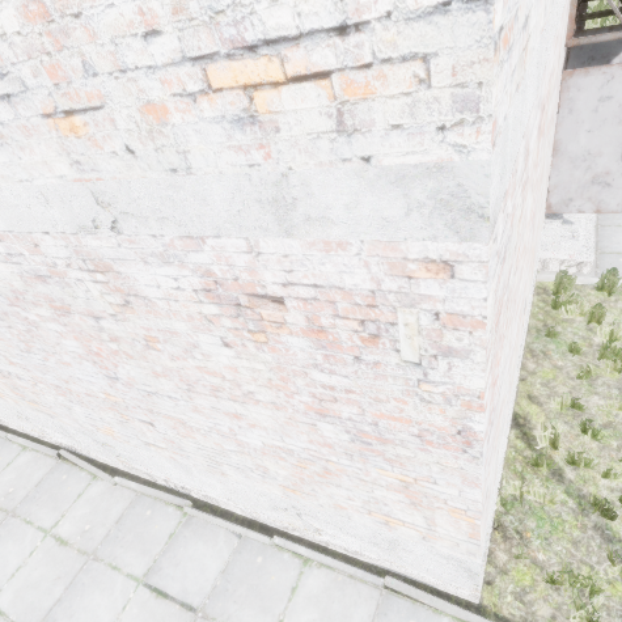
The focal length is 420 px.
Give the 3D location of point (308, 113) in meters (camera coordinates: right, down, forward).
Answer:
(0.00, -0.67, 1.51)

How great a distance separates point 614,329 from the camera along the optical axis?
20.0 ft

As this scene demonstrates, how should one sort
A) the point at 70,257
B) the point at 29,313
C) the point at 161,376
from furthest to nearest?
1. the point at 29,313
2. the point at 161,376
3. the point at 70,257

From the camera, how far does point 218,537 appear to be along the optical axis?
5492mm

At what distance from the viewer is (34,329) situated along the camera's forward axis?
4.12m

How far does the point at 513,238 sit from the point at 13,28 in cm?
252

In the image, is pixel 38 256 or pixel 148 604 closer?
pixel 38 256

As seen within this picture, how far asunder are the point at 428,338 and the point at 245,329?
114 cm

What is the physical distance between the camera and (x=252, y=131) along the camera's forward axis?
166 centimetres

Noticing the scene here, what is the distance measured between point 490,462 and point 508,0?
2.77 meters

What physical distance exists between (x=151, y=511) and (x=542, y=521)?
17.5ft

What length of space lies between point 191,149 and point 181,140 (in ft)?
0.17

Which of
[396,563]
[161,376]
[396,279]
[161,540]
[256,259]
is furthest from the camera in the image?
[161,540]

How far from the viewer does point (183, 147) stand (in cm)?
186

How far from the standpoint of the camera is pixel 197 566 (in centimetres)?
523

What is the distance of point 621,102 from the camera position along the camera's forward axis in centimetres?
589

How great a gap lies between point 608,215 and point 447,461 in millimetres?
8818

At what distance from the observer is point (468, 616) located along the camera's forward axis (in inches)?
154

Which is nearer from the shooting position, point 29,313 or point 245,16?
point 245,16

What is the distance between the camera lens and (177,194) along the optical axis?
81.3 inches

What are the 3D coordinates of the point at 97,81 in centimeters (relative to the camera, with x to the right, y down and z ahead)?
(-85, -91, 185)

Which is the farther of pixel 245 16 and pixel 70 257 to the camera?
pixel 70 257

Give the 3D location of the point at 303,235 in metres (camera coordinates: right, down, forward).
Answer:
(-0.03, -0.32, 1.87)
